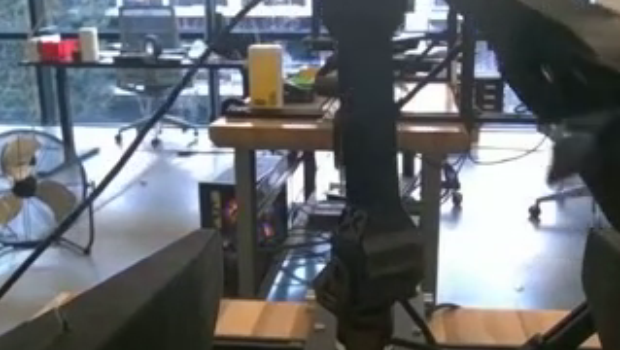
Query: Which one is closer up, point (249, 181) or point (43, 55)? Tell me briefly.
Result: Point (249, 181), it seems.
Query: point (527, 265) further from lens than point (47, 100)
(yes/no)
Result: No.
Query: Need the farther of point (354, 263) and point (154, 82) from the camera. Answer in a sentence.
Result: Point (154, 82) is the more distant one.
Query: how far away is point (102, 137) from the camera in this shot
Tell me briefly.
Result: Depth: 4.44 m.
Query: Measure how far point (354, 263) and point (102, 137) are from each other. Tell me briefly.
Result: 4.16 m or so.
